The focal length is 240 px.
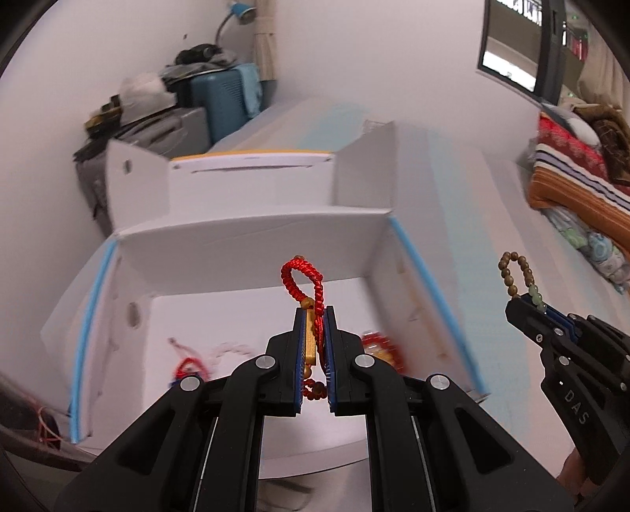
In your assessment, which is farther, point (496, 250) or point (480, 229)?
point (480, 229)

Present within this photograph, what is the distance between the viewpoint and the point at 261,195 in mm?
461

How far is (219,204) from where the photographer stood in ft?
1.46

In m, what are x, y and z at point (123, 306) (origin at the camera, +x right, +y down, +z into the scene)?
(-0.222, 0.056, 0.213)

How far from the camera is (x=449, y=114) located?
2.883 ft

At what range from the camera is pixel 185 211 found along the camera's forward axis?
42.9 cm

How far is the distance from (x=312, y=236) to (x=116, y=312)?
9.77 inches

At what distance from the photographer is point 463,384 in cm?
16.3

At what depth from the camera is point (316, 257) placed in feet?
1.02

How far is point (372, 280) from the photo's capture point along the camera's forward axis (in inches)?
13.70

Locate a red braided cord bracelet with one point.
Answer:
[305, 282]

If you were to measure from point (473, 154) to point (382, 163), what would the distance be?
2.982ft

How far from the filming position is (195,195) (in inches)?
16.85

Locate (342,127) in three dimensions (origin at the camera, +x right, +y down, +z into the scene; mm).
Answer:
(113, -515, 852)

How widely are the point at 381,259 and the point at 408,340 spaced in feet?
0.37

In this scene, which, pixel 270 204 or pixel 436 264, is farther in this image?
pixel 270 204

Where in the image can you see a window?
[516,43]

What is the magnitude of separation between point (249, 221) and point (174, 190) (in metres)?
0.28

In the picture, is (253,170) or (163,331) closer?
(163,331)

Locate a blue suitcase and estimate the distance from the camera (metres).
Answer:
(225, 102), 0.743 metres

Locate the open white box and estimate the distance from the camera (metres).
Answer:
(252, 240), 0.270 metres
